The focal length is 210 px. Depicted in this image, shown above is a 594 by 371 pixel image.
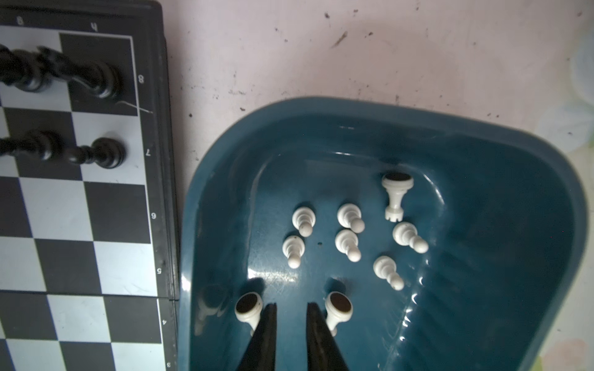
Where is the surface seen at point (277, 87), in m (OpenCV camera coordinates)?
(-0.008, -0.064, 0.129)

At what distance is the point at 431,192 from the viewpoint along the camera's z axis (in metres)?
0.14

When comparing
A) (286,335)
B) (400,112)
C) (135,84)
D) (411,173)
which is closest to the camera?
(400,112)

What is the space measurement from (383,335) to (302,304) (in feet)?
0.24

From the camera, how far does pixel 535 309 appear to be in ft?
0.31

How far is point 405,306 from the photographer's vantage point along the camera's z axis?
0.16 metres

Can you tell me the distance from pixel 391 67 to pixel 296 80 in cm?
5.9

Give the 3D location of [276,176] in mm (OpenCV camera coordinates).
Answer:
(-10, -12, 138)

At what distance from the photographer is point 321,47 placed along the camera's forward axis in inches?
4.92

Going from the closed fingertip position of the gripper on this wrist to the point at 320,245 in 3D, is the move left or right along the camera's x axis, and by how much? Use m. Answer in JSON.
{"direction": "right", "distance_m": 0.023}

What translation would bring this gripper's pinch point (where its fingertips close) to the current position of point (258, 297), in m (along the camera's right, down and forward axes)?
(-0.023, 0.019, 0.058)

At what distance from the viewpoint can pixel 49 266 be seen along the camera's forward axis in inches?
5.22

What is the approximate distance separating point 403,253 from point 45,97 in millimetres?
236

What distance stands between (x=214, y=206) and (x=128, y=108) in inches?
2.99

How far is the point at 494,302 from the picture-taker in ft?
0.37

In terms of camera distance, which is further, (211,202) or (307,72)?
(307,72)

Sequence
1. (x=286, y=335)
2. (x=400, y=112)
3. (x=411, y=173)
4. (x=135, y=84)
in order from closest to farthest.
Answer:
(x=400, y=112) < (x=135, y=84) < (x=411, y=173) < (x=286, y=335)

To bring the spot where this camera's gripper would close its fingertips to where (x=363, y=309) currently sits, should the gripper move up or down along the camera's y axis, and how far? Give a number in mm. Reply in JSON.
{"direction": "down", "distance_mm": 34}

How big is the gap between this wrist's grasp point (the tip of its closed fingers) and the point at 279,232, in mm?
61

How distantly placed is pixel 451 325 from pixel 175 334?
0.614ft

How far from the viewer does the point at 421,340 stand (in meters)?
0.16

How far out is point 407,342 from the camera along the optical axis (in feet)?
0.55

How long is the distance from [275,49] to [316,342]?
14.1 cm

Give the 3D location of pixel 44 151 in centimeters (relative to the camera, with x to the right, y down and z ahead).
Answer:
(-13.3, -2.3, 11.2)

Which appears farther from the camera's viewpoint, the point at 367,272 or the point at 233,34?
the point at 367,272

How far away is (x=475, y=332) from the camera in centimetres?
12.1

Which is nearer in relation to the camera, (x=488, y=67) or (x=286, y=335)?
(x=488, y=67)
